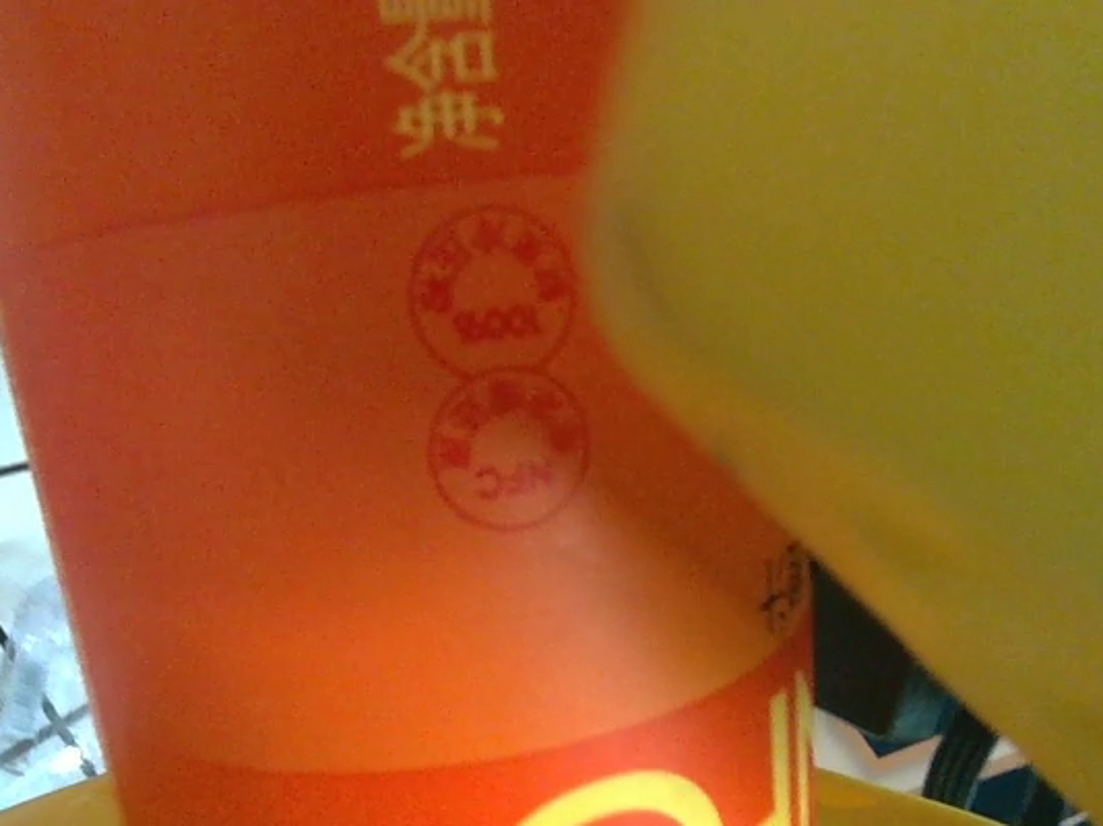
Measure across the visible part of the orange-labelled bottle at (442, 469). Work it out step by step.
Real size ≈ 4.3 cm
Edge pixels: (61, 566), (664, 413)
Size in the image = √((664 − 61)² + (566 − 413)²) = 622 px
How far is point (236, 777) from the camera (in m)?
0.054
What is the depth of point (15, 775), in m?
0.270
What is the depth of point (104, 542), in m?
0.054
